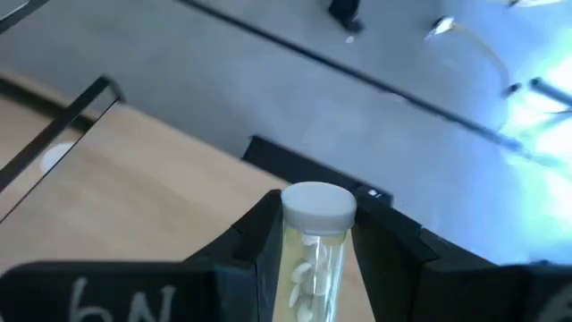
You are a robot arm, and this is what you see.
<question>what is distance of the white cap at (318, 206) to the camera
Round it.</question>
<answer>The distance between the camera and the white cap at (318, 206) comes out to 0.1m.</answer>
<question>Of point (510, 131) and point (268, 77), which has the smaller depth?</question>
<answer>Point (510, 131) and point (268, 77) differ in depth, and the closer of them is point (268, 77).</answer>
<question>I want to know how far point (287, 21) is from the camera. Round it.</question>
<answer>As far as I can tell, point (287, 21) is 1.9m from the camera.</answer>
